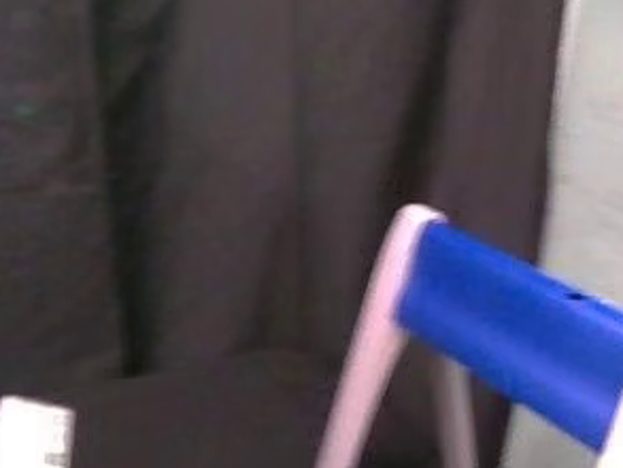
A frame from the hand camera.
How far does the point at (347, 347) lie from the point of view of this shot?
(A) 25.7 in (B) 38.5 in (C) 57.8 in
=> B
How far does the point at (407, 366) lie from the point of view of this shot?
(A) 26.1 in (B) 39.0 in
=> B
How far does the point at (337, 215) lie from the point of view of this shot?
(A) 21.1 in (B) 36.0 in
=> B
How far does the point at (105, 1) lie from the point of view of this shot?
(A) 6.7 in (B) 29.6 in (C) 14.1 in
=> B
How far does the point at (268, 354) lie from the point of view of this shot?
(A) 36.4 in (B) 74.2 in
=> A
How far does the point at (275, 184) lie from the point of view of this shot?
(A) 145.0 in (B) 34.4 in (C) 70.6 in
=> B
